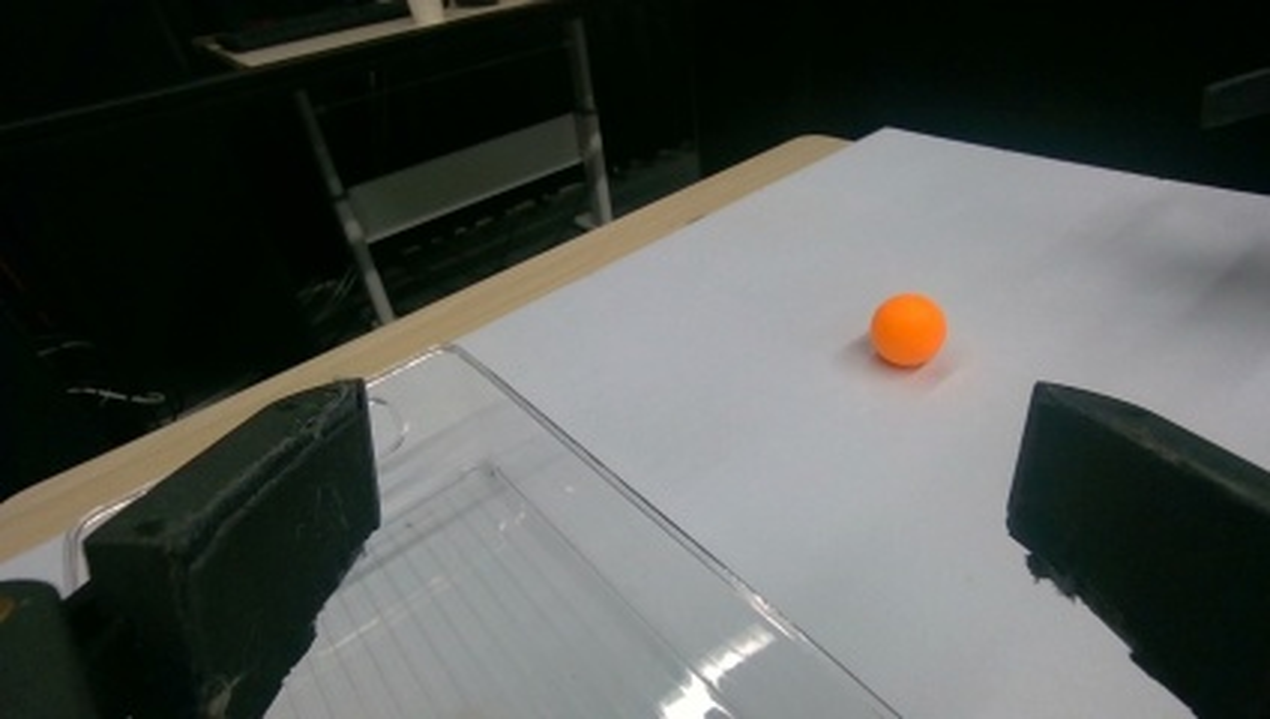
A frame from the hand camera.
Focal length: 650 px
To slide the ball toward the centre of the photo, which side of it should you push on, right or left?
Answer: Right
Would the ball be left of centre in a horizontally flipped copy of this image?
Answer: Yes
